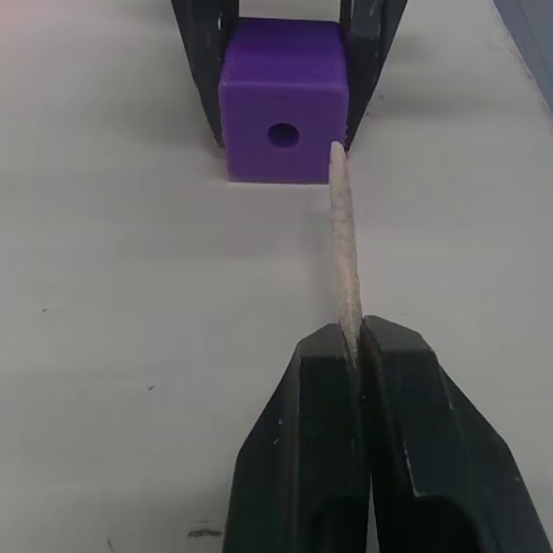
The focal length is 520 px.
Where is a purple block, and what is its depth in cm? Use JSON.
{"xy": [285, 78], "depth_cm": 11.9}
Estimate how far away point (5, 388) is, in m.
0.101
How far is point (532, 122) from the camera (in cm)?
15.3
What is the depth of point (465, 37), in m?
0.177
